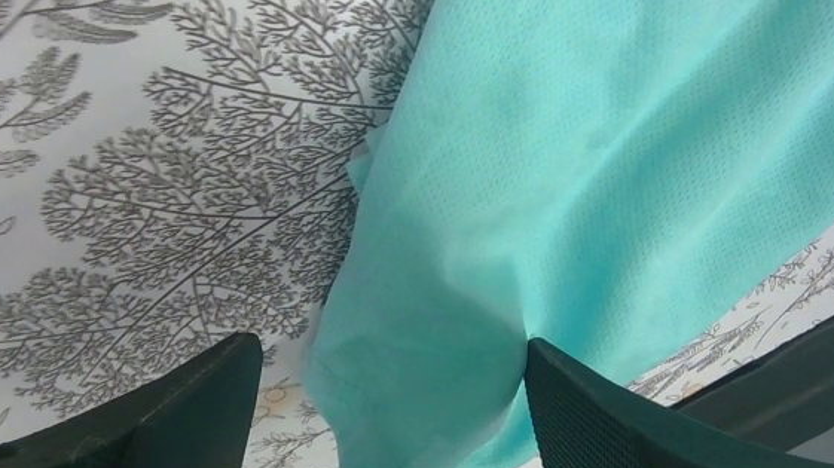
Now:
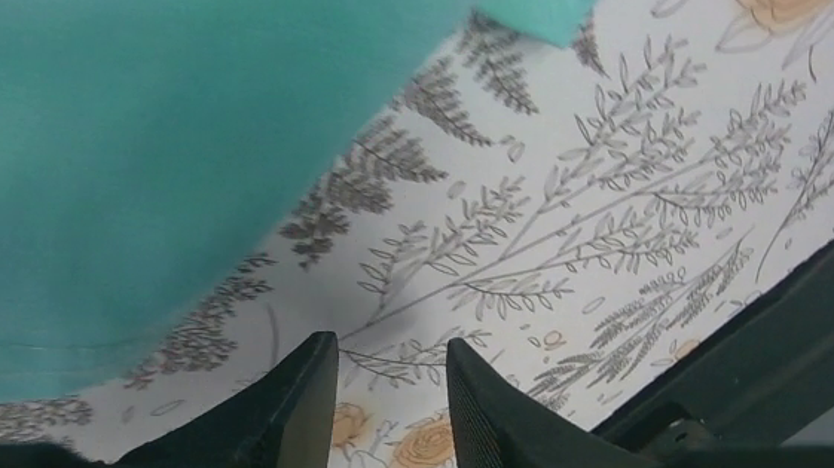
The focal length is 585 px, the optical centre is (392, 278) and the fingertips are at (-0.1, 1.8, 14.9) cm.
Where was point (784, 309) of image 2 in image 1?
[763, 374]
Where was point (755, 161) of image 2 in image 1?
[793, 256]
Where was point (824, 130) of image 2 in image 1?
out of view
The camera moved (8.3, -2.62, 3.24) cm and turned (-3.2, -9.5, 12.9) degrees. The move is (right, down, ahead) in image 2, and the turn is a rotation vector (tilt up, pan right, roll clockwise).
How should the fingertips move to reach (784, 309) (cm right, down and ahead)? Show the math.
Match in image 1: (763, 374)
Lens distortion: small
Corrected for the turn = (763, 374) rotated by (3.2, 9.5, -12.9) degrees = (925, 244)
Shift in x = 925 - 784 = 141 px
Pixels from centre = 925 - 392 = 533 px
Depth = (focal length * move right - pixels from centre * move ahead) / shift = (585 * 8.3 - 533 * 3.24) / 141 = (4855.5 - 1726.92) / 141 = 3128.58 / 141 = 22.2 cm
Right of the camera ~ 15.1 cm
Down from the camera ~ 1.2 cm
From the fingertips = (right, down, depth) - fingertips = (15.1, 1.2, 22.2) - (-0.1, 1.8, 14.9) = (15.2, -0.6, 7.3) cm
Between the fingers? no
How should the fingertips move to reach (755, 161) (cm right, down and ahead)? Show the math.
Match in image 1: (793, 256)
Lens distortion: small
Corrected for the turn = (793, 256) rotated by (3.2, 9.5, -12.9) degrees = (937, 103)
Shift in x = 937 - 755 = 182 px
Pixels from centre = 937 - 392 = 545 px
Depth = (focal length * move right - pixels from centre * move ahead) / shift = (585 * 8.3 - 545 * 3.24) / 182 = (4855.5 - 1765.8) / 182 = 3089.7 / 182 = 17.0 cm
Right of the camera ~ 10.7 cm
Down from the camera ~ -3.5 cm
From the fingertips = (right, down, depth) - fingertips = (10.7, -3.5, 17.0) - (-0.1, 1.8, 14.9) = (10.8, -5.3, 2.1) cm
Between the fingers? no
